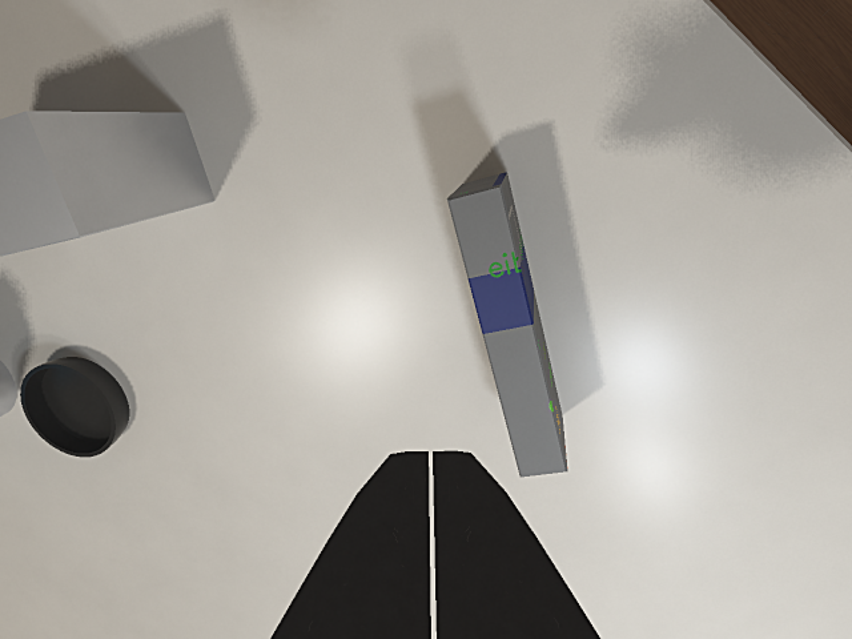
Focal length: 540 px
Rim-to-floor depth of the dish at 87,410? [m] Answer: 0.01
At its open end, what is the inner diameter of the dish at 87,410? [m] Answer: 0.06
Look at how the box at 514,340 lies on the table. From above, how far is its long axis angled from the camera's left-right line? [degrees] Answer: 74
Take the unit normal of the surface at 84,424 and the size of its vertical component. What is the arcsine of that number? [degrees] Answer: 90
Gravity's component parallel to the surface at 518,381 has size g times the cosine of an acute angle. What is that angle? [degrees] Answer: 90
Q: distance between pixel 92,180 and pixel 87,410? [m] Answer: 0.18
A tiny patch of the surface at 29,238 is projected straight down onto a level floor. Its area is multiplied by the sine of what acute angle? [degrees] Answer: 90
